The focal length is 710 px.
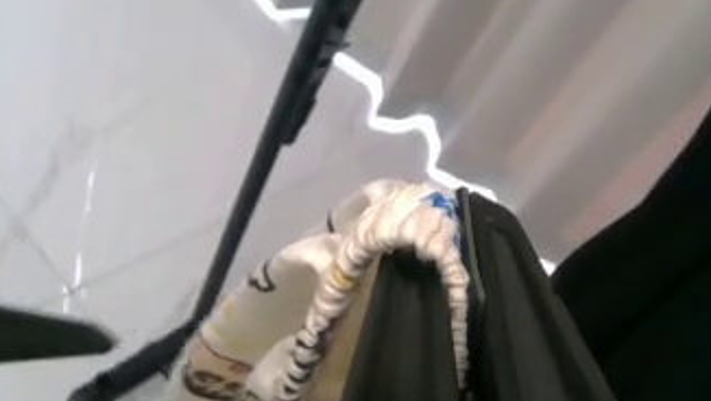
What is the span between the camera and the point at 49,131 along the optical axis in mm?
1224

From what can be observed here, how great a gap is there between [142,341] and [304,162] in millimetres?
475

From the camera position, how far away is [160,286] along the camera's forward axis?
3.717 feet

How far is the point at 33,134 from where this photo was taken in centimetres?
121.1

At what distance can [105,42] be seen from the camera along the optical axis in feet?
4.500

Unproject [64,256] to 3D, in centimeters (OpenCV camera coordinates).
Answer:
(-45.1, 8.7, 110.9)

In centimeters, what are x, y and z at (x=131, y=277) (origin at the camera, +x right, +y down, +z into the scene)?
(-35.3, 12.4, 112.8)

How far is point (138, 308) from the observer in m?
1.102

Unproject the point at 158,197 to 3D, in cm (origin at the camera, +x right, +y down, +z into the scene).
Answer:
(-33.7, -0.4, 122.6)

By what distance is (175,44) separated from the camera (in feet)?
4.661

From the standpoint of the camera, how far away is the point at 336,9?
68.1cm

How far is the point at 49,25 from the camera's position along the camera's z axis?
135.1 centimetres

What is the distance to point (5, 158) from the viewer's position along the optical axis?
1168 millimetres
